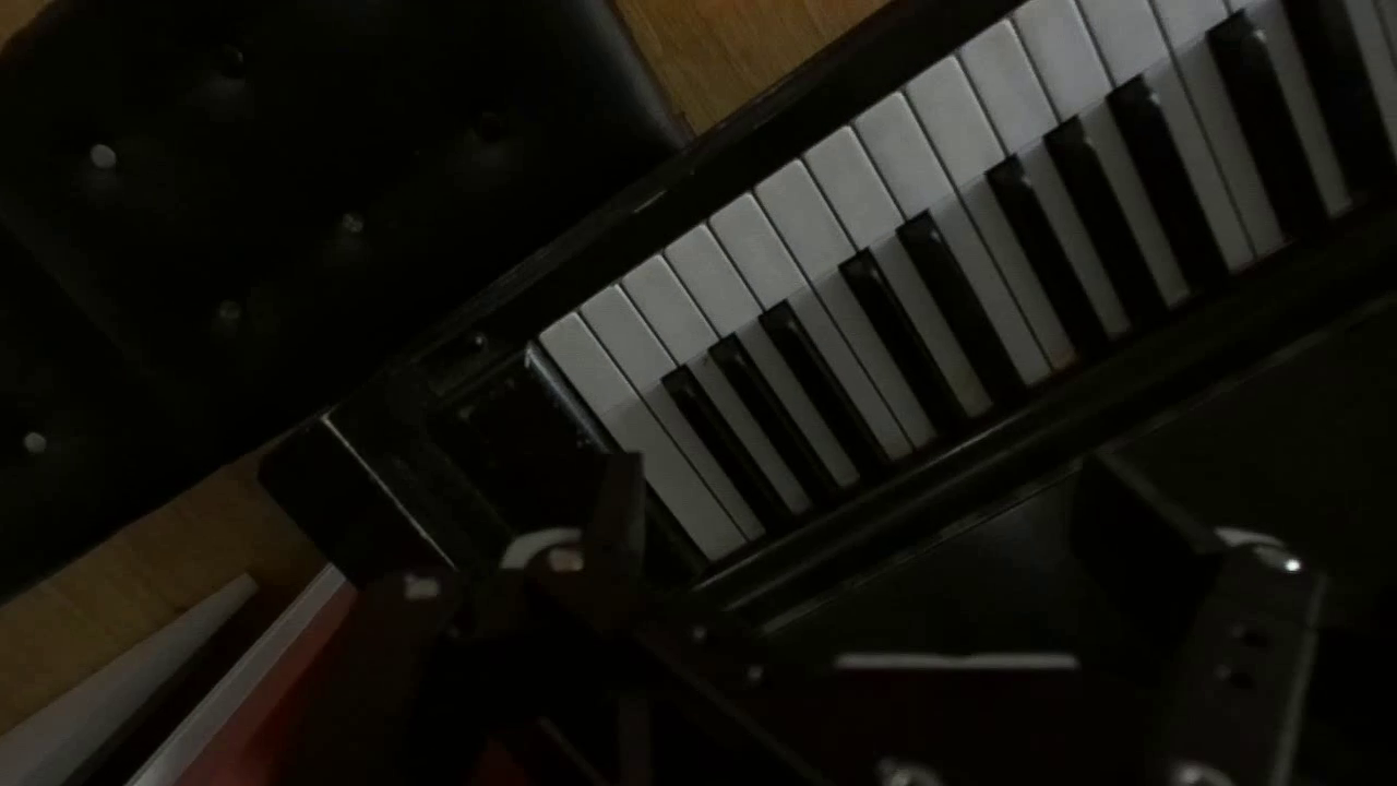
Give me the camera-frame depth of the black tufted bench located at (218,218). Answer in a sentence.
I'd say 63.1 cm.
